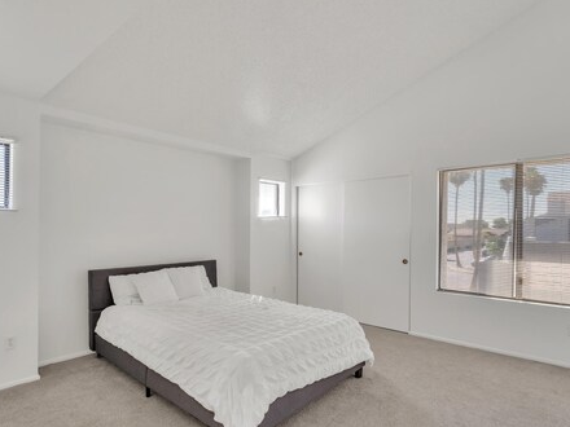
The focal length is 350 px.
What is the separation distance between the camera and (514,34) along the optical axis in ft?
13.5

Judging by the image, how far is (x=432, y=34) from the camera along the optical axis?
3959mm

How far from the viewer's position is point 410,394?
9.60ft

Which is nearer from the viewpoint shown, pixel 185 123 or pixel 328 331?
pixel 328 331

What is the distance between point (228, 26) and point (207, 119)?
1258 millimetres

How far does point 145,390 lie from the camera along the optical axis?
263 cm

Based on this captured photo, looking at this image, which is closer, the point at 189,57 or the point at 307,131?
the point at 189,57

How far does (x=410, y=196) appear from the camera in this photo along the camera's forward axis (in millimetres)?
4719

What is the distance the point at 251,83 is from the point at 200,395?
9.66ft

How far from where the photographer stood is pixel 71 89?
116 inches

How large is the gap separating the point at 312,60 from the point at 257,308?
2.56m

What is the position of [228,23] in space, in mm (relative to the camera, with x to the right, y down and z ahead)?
(-483, -1542, 2890)

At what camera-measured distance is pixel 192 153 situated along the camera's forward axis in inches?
182

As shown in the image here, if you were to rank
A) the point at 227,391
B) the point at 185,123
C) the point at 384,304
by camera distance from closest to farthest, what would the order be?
the point at 227,391, the point at 185,123, the point at 384,304

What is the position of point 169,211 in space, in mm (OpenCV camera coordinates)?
(-1499, -20, 4298)

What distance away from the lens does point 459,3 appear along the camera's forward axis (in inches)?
144

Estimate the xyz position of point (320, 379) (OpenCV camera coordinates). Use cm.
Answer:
(25, 126, 263)

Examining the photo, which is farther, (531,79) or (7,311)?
(531,79)

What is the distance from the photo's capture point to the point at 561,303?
12.7 ft

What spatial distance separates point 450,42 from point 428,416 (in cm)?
377

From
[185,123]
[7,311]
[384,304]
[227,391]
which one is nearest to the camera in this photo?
[227,391]

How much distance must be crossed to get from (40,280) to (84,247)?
519 mm

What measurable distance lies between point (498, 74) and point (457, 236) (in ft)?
5.95
